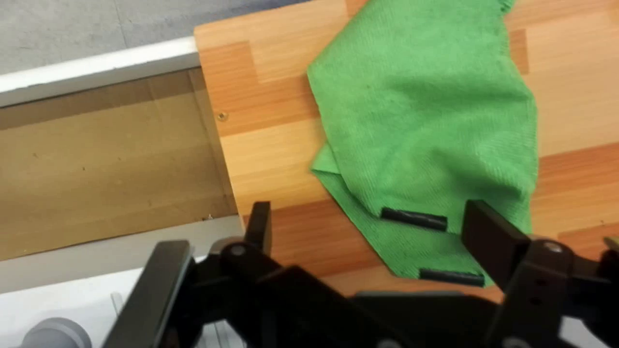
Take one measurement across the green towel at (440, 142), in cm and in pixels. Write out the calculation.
Physical span ~ 13.8 cm
Edge pixels: (323, 145), (536, 141)
Span in the image = sqrt((536 - 323)**2 + (145 - 141)**2) = 213 px
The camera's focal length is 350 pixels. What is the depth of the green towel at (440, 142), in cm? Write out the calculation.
Depth = focal length * physical span / span in the image = 350 * 13.8 / 213 = 22.7 cm
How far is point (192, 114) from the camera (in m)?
0.339
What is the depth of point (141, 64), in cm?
26.2
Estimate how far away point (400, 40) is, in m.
0.223
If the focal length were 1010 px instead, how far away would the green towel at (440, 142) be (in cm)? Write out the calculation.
Depth = focal length * physical span / span in the image = 1010 * 13.8 / 213 = 65.4 cm
